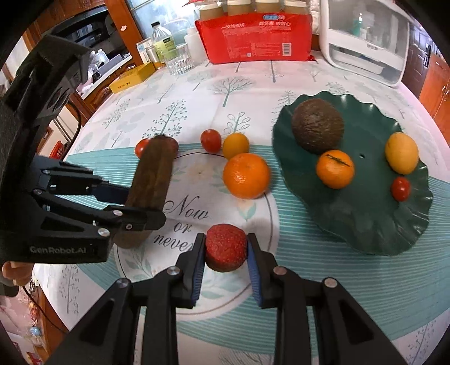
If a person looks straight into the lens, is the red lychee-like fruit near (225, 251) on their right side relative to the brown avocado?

Yes.

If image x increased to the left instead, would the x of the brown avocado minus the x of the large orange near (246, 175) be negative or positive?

Negative.

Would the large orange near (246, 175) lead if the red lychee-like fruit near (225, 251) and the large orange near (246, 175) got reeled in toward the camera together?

No.

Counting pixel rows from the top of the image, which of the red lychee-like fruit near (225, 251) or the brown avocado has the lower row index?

The brown avocado.

